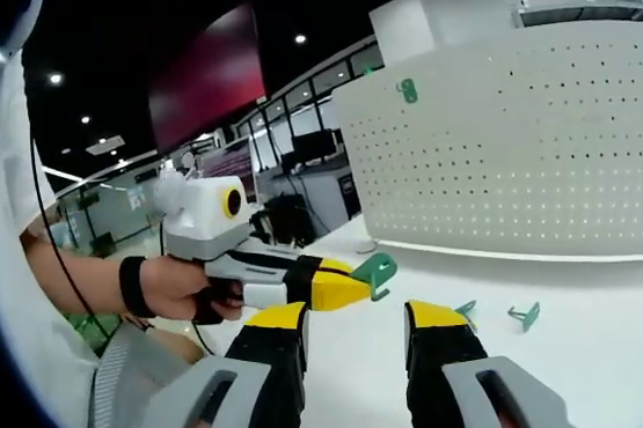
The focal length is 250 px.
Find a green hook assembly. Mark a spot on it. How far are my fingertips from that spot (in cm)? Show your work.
Where the fingertips would meet: at (376, 289), depth: about 12.8 cm
Green hook assembly: at (379, 268), depth: about 18.4 cm
Forward = object depth - fingertip depth = 18.4 - 12.8 = 5.6 cm
Right of the fingertips: about 0.7 cm
Down from the fingertips: about 0.6 cm
Total distance = sqrt(forward^2 + right^2 + down^2) = sqrt(5.6^2 + 0.7^2 + 0.6^2) = 5.7 cm
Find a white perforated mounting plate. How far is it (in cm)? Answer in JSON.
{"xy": [543, 140], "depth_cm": 27.6}
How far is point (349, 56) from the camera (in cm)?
375.4
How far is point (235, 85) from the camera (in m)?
0.594
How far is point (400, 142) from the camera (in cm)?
45.1
